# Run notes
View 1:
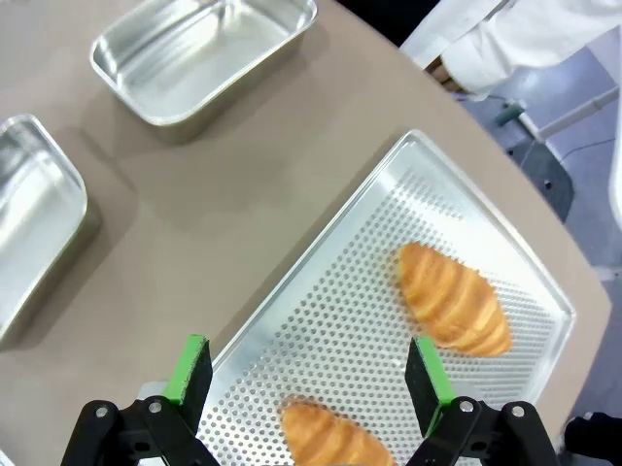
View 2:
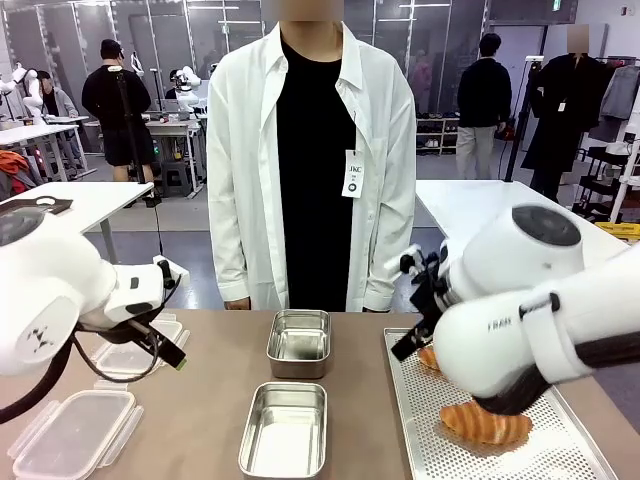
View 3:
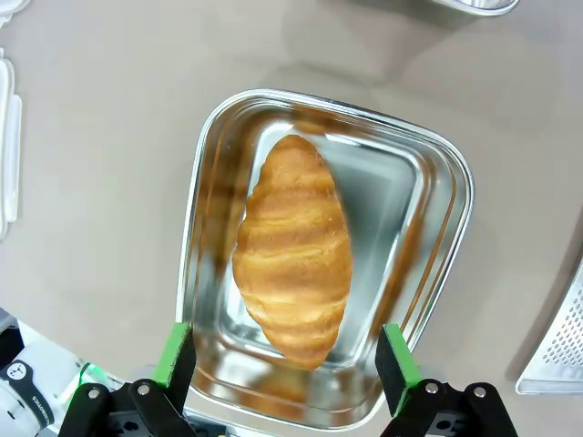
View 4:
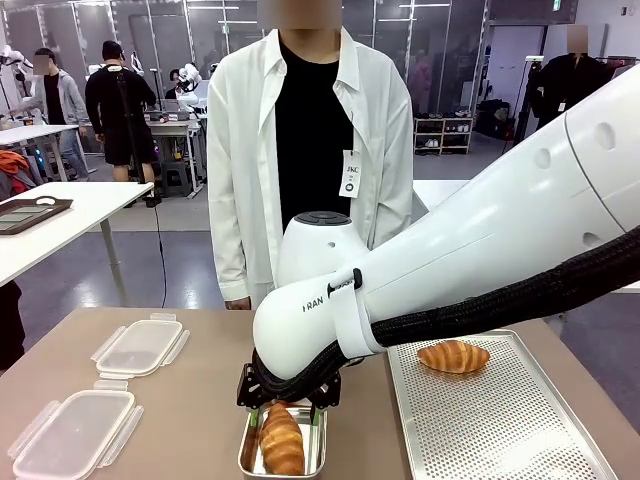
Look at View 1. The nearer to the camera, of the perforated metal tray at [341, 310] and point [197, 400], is point [197, 400].
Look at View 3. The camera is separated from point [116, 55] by 186 millimetres.
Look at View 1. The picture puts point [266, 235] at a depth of 288 millimetres.
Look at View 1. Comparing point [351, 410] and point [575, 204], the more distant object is point [575, 204].
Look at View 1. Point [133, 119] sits 278 millimetres from the camera.
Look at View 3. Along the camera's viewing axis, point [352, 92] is 176 millimetres out.
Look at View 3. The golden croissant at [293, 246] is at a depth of 169 millimetres.
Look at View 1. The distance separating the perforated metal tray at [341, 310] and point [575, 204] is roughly 1917 millimetres.
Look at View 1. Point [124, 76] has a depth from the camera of 275 millimetres.
